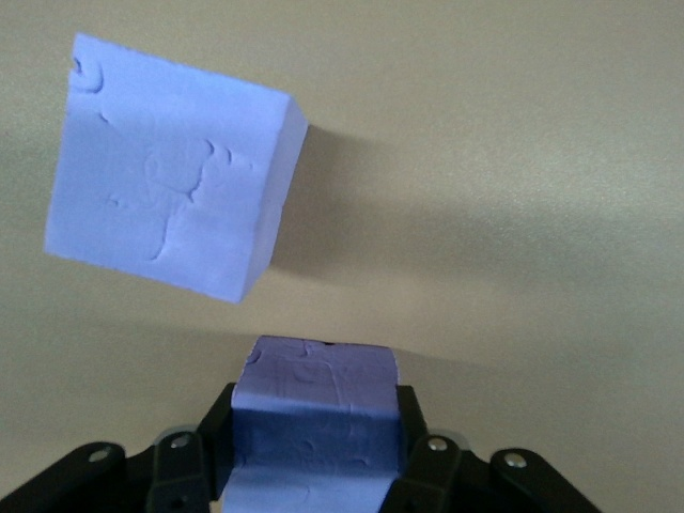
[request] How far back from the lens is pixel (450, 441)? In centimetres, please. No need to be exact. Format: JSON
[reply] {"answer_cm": 12}
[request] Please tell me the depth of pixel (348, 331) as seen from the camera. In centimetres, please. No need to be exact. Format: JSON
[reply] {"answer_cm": 19}
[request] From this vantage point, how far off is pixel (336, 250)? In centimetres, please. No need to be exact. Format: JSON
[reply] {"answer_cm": 18}
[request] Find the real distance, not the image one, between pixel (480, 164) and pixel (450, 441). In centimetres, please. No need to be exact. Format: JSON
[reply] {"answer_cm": 11}
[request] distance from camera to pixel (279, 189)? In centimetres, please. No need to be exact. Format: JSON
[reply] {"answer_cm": 15}
